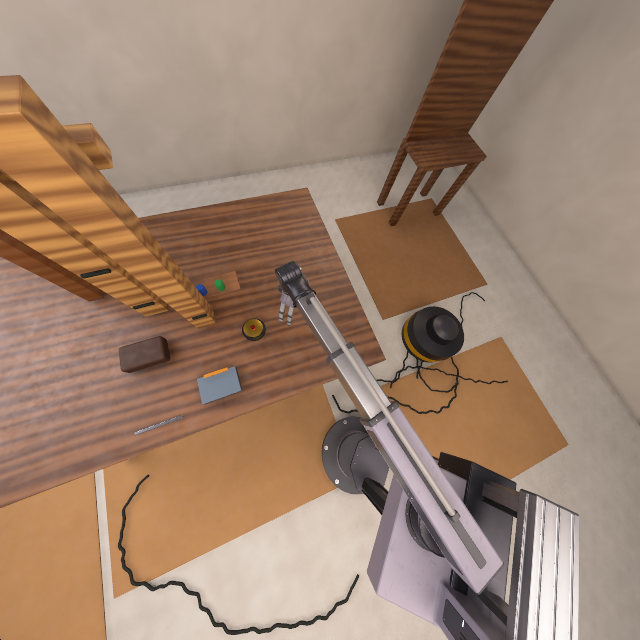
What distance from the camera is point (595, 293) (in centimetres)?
200.6

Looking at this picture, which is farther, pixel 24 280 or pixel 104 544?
pixel 104 544

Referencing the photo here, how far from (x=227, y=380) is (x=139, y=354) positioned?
0.38 m

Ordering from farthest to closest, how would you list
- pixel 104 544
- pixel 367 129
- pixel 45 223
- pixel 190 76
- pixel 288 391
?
pixel 367 129 → pixel 190 76 → pixel 104 544 → pixel 288 391 → pixel 45 223

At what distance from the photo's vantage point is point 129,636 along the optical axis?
125.0 centimetres

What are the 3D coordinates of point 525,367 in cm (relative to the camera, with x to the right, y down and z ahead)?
(181.9, 42.0, 205.9)

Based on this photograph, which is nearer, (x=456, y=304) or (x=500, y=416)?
(x=500, y=416)

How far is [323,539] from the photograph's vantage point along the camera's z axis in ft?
4.87

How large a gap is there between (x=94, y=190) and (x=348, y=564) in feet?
6.99

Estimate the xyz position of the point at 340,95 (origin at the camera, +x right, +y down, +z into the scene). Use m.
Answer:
(0.185, -2.023, 2.096)

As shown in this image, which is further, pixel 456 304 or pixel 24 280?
pixel 456 304

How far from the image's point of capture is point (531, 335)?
7.146ft

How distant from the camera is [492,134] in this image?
7.789 feet

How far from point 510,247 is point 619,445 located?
1.96 meters

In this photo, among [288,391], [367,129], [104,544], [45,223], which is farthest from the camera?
[367,129]

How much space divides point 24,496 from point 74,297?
0.78 meters

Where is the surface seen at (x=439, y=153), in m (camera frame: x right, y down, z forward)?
(0.973, -1.355, 1.893)

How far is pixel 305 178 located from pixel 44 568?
11.341 ft

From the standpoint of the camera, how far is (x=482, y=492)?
0.70m

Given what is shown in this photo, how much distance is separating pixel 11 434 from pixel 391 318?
7.242ft

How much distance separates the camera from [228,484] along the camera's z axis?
1520 millimetres

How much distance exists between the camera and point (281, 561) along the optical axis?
1425 mm

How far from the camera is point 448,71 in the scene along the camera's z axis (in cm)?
151.9
